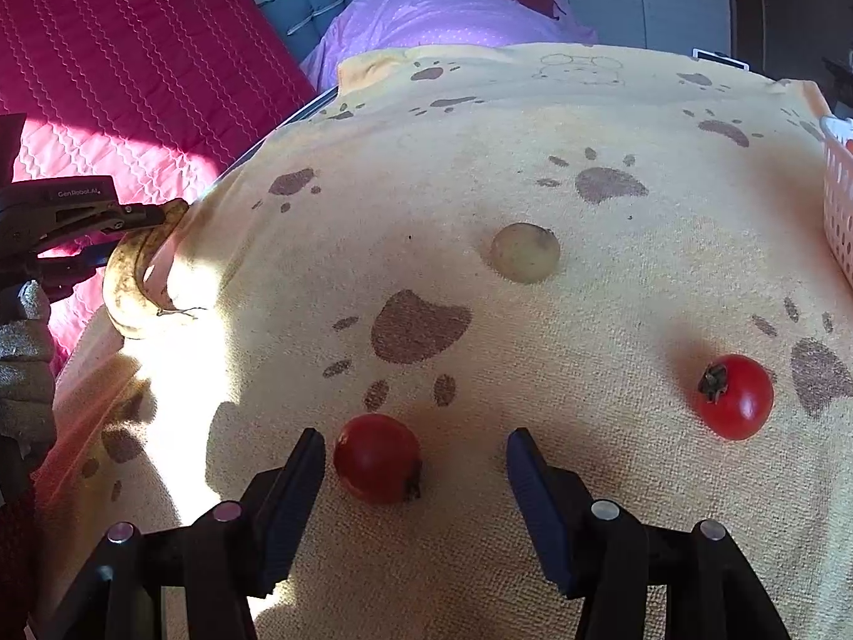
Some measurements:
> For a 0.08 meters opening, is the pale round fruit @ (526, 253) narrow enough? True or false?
true
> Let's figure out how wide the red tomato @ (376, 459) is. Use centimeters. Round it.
3 centimeters
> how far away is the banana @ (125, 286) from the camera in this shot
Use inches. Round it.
8 inches
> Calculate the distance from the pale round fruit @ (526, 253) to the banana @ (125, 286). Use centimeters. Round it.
24 centimeters
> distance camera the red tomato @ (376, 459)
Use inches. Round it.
4 inches
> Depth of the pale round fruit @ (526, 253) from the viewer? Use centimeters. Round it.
15 centimeters
